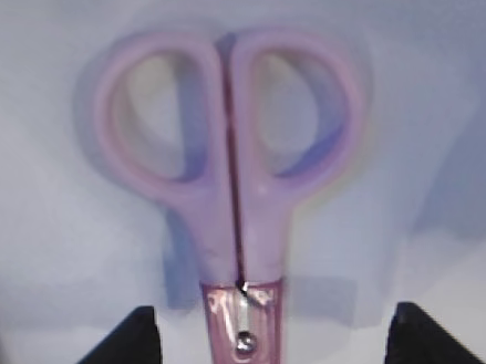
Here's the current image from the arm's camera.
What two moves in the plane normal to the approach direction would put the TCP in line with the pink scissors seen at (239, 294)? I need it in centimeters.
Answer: Left by 0.7 cm and up by 0.3 cm
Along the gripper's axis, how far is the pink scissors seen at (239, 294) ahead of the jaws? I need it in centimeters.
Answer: About 0.6 cm
